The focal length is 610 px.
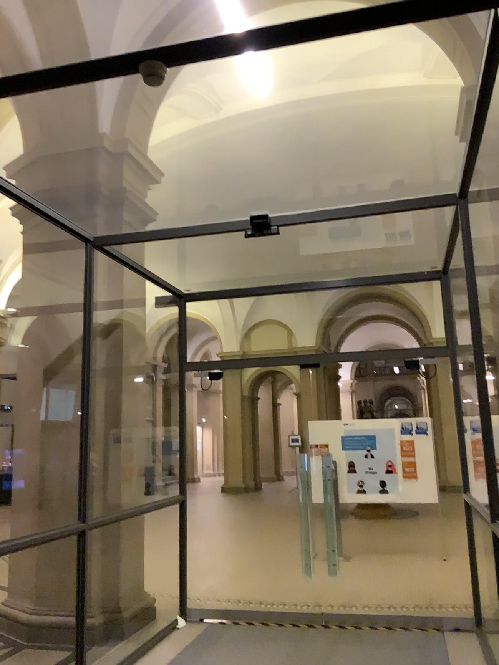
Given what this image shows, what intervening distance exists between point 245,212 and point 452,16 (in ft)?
7.56

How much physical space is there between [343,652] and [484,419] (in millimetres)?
2275

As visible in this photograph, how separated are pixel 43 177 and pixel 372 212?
2168mm

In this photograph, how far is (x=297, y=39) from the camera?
2.35 meters

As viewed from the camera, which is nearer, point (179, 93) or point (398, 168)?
point (179, 93)

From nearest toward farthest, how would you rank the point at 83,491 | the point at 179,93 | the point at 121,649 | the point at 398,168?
the point at 179,93, the point at 398,168, the point at 83,491, the point at 121,649

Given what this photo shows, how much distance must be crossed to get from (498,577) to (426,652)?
1.43 meters

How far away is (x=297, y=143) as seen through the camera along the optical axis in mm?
3352

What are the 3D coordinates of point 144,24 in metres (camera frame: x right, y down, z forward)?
(-0.40, -1.18, 2.33)

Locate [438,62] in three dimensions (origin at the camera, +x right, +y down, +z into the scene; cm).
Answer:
(84, -120, 269)

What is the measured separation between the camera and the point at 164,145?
133 inches

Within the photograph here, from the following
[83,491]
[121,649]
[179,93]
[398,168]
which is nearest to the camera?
[179,93]

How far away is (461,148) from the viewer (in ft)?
11.2

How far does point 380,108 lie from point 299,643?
407 cm

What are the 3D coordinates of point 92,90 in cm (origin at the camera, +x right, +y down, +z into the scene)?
(-71, -109, 275)

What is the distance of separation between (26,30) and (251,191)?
6.13 feet

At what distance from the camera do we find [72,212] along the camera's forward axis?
4.23 metres

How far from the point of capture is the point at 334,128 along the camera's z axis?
3.20m

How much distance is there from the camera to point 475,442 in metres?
3.78

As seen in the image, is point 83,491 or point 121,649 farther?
point 121,649

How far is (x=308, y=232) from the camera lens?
4.74 meters

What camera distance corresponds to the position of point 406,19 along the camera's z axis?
84.7 inches
